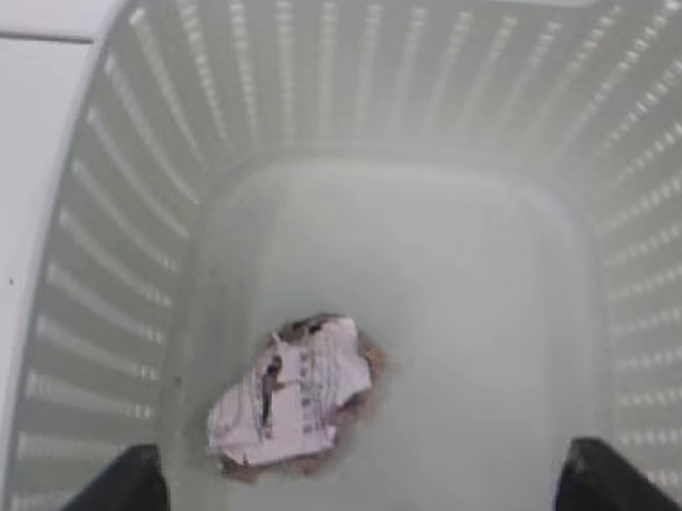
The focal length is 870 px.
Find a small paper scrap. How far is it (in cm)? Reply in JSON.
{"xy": [306, 380], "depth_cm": 22.6}
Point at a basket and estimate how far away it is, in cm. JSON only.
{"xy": [551, 197], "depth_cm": 26.9}
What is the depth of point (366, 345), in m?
0.24
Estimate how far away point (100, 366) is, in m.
0.21
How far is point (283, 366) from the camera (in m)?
0.22
